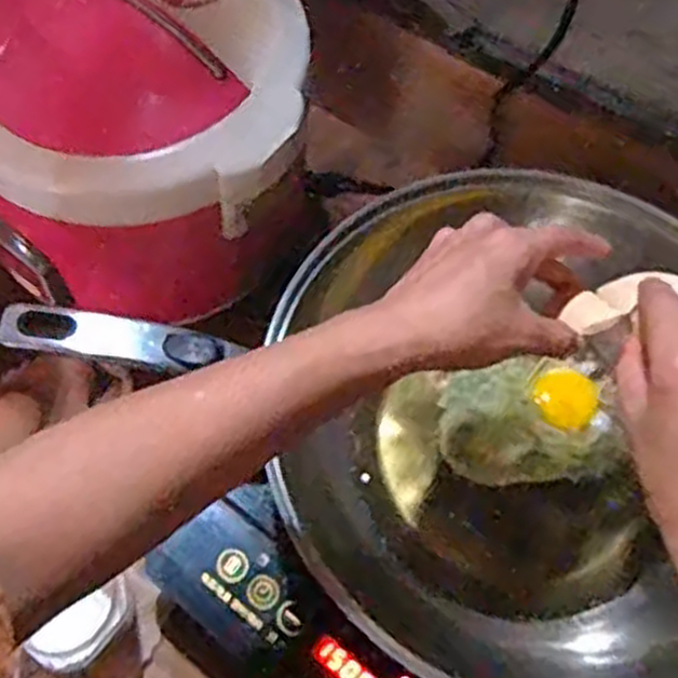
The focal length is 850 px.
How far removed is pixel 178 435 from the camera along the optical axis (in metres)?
0.344

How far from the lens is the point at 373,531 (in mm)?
585

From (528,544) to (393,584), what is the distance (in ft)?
0.301

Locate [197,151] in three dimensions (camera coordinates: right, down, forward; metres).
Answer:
(-0.091, -0.119, 0.517)

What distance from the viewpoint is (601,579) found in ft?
1.911

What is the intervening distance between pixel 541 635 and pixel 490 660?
0.116 ft

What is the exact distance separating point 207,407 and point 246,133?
23.4 centimetres

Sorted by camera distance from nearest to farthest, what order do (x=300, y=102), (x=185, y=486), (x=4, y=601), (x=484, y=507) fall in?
(x=4, y=601), (x=185, y=486), (x=300, y=102), (x=484, y=507)

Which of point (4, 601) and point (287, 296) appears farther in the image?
point (287, 296)

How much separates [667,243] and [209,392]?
36.2cm

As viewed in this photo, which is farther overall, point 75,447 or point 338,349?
point 338,349

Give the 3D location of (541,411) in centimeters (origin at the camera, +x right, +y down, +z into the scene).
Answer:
(13.6, 4.7, 62.9)

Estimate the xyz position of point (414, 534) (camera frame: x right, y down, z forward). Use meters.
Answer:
(0.044, 0.124, 0.589)

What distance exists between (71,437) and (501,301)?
8.04 inches

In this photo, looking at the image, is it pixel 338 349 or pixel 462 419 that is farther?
pixel 462 419

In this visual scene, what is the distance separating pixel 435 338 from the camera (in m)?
0.390

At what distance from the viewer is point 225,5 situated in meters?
0.566

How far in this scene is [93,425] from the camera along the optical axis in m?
0.339

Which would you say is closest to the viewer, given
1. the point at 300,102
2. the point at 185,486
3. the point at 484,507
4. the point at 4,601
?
the point at 4,601

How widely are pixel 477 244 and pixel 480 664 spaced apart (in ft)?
0.895

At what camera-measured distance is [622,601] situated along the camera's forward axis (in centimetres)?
57.6

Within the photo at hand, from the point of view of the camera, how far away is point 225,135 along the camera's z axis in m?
0.520

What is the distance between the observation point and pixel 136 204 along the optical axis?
51.8cm
